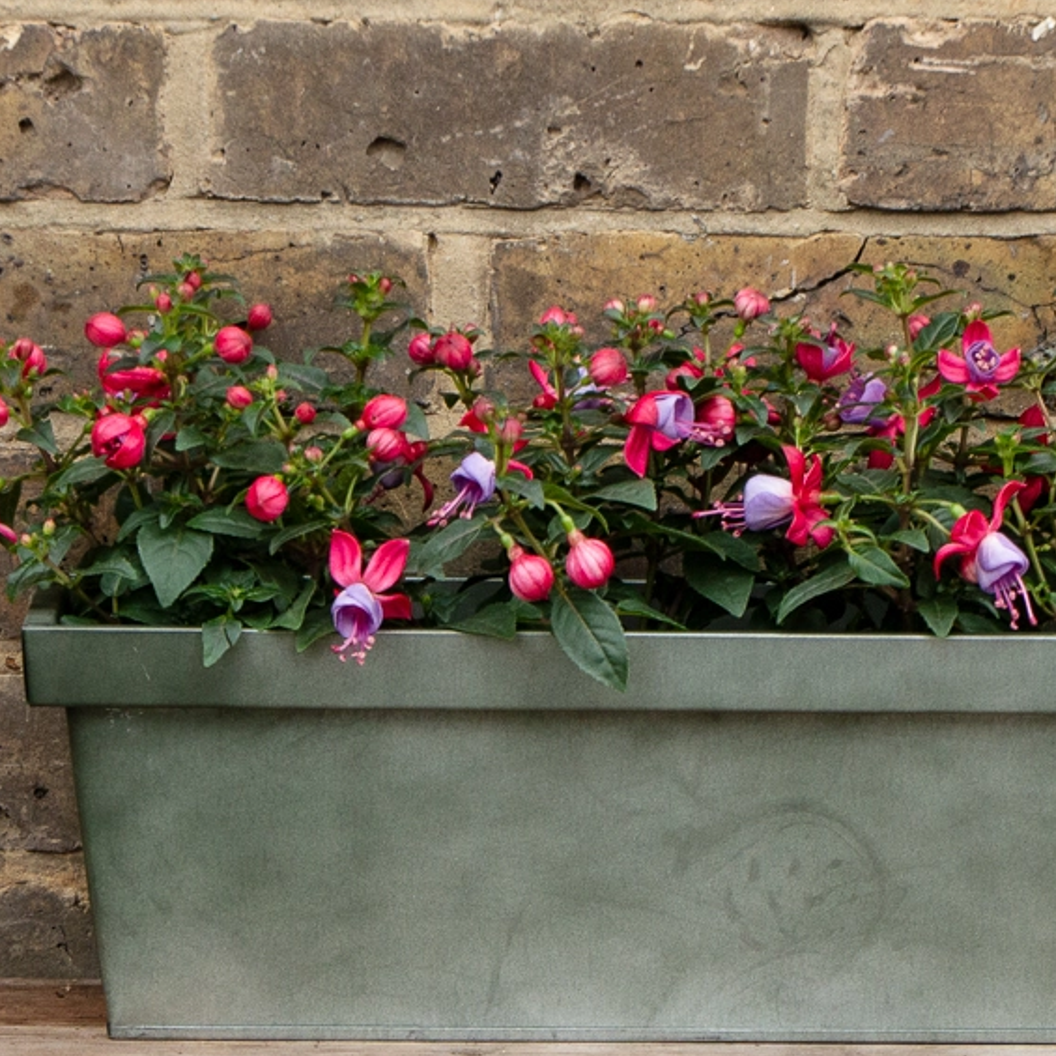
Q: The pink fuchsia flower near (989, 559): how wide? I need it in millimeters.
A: It's about 29 mm across.
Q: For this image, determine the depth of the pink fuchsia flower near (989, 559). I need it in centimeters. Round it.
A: Approximately 89 cm.
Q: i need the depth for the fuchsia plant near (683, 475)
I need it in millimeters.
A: It's about 989 mm away.
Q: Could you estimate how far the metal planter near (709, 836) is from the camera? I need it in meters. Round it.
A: Maybe 0.91 m.
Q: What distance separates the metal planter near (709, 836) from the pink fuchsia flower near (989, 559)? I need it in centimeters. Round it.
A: roughly 13 cm
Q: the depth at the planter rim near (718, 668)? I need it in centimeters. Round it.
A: Approximately 89 cm.
